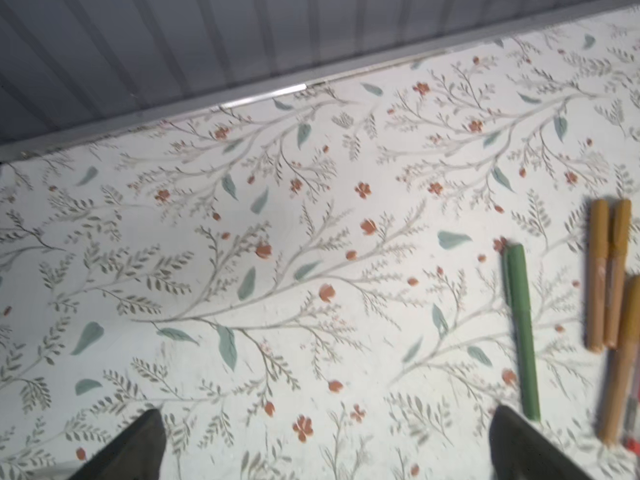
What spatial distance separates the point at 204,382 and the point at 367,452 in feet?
0.471

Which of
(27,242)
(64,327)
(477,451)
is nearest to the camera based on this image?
(477,451)

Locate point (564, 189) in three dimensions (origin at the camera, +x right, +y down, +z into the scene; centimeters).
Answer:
(24.5, -4.7, 32.4)

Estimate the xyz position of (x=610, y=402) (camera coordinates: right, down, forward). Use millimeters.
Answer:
(225, 118, 250)

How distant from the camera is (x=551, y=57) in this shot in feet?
1.263

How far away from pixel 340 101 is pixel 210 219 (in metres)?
0.194

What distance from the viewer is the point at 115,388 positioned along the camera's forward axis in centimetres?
28.3

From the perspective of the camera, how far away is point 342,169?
347 mm

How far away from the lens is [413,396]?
267mm

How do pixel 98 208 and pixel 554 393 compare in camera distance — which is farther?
pixel 98 208

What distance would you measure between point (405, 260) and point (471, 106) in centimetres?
19.3

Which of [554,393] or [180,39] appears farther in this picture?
[180,39]

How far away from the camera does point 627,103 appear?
35.6 cm

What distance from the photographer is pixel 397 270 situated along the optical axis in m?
0.305

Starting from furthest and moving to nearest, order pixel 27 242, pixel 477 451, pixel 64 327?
pixel 27 242 > pixel 64 327 > pixel 477 451

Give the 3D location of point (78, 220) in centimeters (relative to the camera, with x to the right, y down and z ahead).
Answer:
(-25.2, -1.9, 34.4)

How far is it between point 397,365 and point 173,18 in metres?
0.393

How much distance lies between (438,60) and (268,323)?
1.141ft

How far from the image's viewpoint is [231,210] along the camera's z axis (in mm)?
338

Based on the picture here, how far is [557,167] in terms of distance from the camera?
1.093ft

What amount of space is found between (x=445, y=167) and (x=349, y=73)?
0.531ft

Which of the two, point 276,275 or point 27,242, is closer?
point 276,275

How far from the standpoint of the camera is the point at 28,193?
36.1 cm
